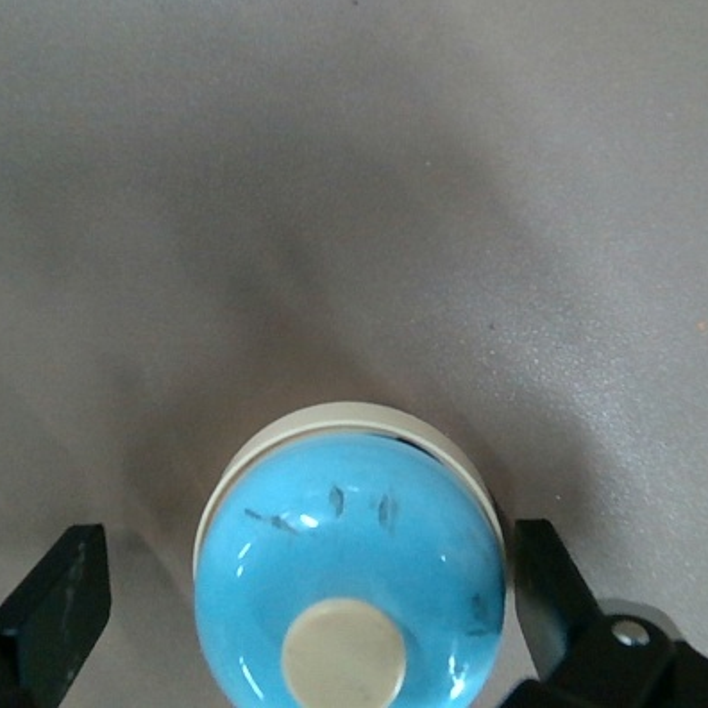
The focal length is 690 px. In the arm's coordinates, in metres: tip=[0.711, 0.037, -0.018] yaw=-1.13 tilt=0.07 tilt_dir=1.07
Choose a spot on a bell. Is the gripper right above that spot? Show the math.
Bell: at (349, 567)
Where the gripper would land: (310, 533)
Error right in the image: about 0.012 m
Error up in the image: about 0.016 m (as if seen from straight overhead; perspective puts the point's pixel below the landing spot)
Image right, in the arm's axes = (cos(yaw), sin(yaw)) = (cos(-1.13), sin(-1.13)) = (0.427, -0.904)
Image up, in the arm's axes = (-sin(yaw), cos(yaw)) = (0.904, 0.427)
Move = error right * image right + error up * image up = 0.012 * (0.427, -0.904) + 0.016 * (0.904, 0.427) = (0.020, -0.004) m
Target = tip + move = (0.711, 0.037) + (0.020, -0.004) = (0.731, 0.033) m
Length of the move = sqrt(0.020^2 + (-0.004)^2) = 0.02040 m
Lined up (within 0.02 m)? 0.02040 >= 0.02, so no
